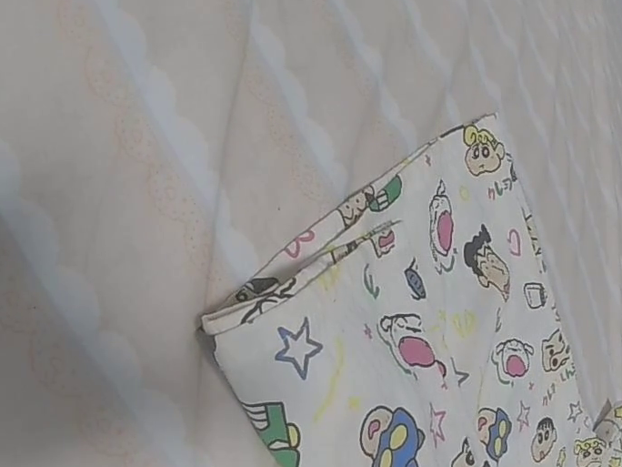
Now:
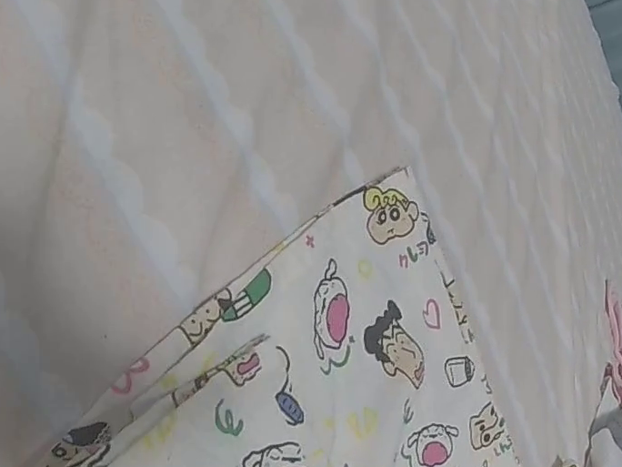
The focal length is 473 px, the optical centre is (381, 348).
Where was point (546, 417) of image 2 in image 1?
[599, 360]
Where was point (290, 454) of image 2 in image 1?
[413, 325]
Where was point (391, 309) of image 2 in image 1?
[483, 232]
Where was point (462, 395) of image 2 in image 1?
[537, 318]
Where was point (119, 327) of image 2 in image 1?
[291, 202]
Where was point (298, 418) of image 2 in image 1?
[421, 294]
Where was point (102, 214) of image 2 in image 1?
[278, 110]
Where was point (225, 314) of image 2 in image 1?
[370, 205]
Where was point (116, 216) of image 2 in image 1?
[289, 114]
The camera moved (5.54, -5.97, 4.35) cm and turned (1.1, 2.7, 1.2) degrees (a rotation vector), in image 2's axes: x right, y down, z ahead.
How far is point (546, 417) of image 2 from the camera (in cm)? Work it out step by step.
Same point in image 1: (599, 360)
Lens distortion: too large to triangulate
Depth ≈ 52.2 cm
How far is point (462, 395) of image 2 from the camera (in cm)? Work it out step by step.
Same point in image 1: (537, 318)
Lens distortion: small
Corrected for the turn = (537, 318) rotated by (-1.1, -2.7, -1.2) degrees = (512, 324)
Shift in y = 324 − 395 = -71 px
Pixels from centre = 324 − 348 = -24 px
Depth = (focal length × move down − pixels from centre × move ahead) ÷ shift = (473 × (-5.97) − (-24) × 4.35) ÷ (-71) = (-2823.81 − (-104.4)) ÷ (-71) = -2719.41 ÷ (-71) = 38.3 cm
